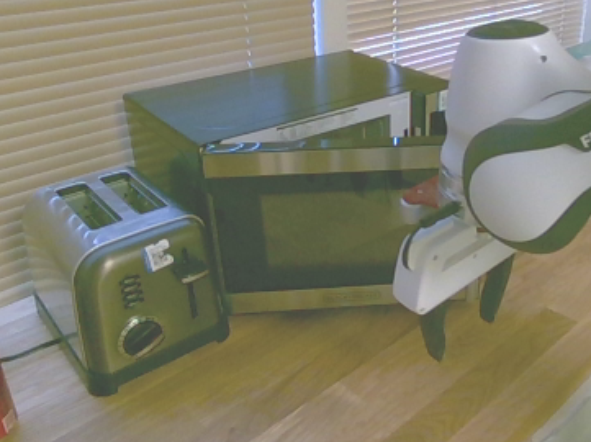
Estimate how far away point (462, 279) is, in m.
0.617
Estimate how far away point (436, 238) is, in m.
0.573
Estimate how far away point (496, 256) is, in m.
0.649
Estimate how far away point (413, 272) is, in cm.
57.3
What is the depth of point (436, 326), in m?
0.640
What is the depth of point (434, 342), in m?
0.659
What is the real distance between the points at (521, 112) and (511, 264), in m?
0.224
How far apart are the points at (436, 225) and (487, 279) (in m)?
0.161
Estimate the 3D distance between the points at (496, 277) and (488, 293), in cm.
2.8
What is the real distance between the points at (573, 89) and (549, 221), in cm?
12.8
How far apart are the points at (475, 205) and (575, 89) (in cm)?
12.8
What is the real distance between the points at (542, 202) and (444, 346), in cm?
28.9
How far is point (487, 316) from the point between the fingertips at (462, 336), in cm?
4.0
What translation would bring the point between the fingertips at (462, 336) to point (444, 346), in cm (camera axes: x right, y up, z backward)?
-2.3, 0.1, 4.4
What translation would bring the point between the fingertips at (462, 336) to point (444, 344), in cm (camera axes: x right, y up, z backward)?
-2.3, 0.3, 4.6
